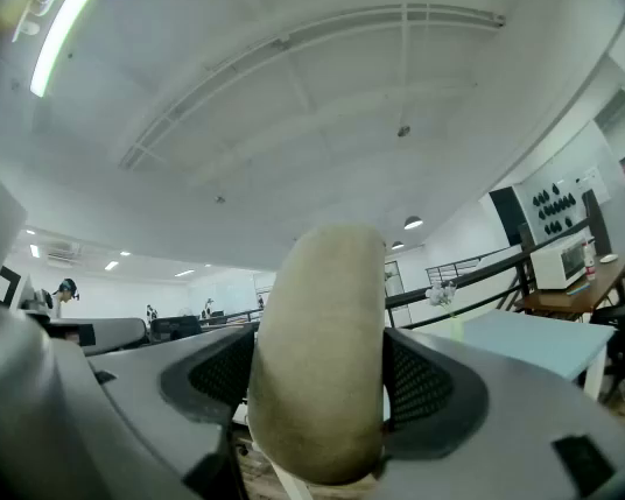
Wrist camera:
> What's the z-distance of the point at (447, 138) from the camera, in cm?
267.0 cm
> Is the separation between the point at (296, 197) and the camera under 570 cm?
yes
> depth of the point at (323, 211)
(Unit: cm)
487.6 cm
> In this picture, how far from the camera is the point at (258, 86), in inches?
65.9 in
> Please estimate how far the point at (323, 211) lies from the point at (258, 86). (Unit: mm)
3488 mm
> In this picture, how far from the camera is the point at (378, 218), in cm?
568.9 cm
